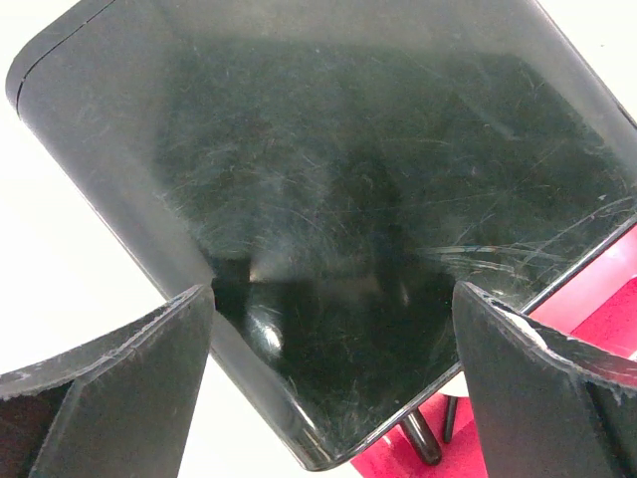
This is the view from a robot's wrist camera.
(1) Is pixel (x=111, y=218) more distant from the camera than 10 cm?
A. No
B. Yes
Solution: B. Yes
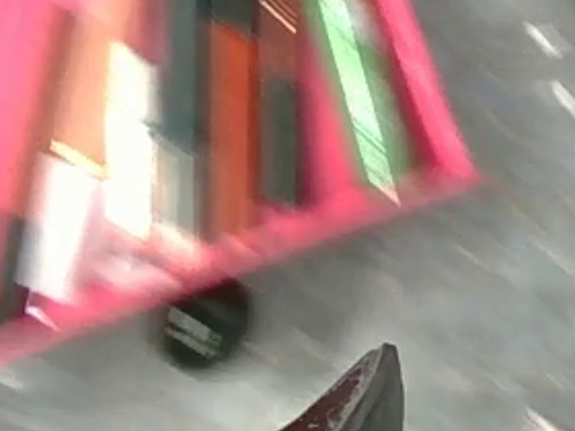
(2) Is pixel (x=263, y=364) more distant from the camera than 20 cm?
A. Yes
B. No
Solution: A. Yes
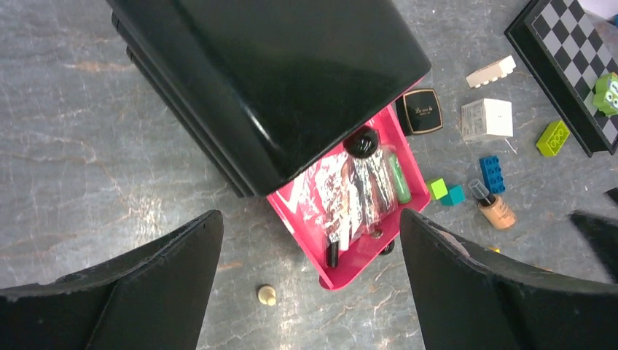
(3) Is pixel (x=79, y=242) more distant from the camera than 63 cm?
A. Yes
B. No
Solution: B. No
